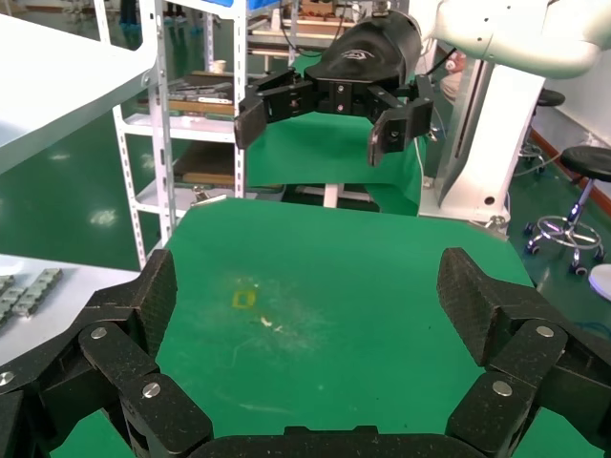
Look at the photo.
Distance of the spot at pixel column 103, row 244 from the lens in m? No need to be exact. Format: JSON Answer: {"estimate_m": 2.0}
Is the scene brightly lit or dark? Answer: Brightly lit
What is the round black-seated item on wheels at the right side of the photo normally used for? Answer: It is normally used as a seat that can be rolled around a workspace.
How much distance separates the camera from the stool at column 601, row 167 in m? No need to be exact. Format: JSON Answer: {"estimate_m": 2.1}
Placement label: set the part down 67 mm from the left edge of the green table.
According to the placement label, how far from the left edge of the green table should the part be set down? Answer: The label states that the part should be set down 67 mm from the left edge.
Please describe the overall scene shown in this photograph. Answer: The photograph shows an indoor robotics workspace with a green-covered table in front of the camera. Black gripper fingers frame the lower part of the view, and a white robot arm with a black gripper is visible on the far side of the table. White metal shelving stands to the left, and the floor is green.
